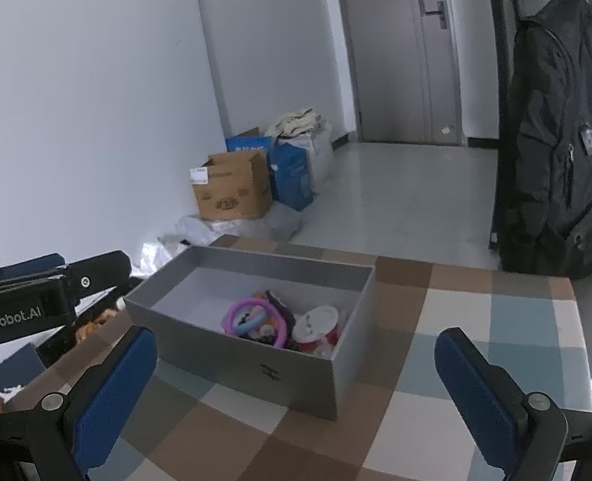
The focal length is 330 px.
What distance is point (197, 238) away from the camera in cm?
121.6

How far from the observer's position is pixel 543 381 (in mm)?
172

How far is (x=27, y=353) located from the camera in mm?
683

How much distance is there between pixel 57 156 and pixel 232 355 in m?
0.970

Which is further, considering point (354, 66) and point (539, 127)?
point (354, 66)

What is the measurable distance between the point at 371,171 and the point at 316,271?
173.2cm

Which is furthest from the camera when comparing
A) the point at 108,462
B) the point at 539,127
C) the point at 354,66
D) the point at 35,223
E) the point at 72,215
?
the point at 354,66

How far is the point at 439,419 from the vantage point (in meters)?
0.177

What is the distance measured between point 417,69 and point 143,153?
195.1 centimetres

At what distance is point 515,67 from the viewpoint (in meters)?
0.405

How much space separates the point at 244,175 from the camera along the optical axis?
1.158m

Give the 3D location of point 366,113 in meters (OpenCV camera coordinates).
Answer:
(0.551, -0.989, 2.432)

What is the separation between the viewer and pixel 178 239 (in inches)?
48.01

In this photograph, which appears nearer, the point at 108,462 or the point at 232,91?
the point at 108,462

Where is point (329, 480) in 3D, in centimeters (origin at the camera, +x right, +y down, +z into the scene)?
(1.9, 13.9, 15.6)

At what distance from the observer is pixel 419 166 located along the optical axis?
1.882m

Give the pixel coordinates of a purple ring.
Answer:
[256,322]

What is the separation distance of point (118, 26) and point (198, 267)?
1.057 metres
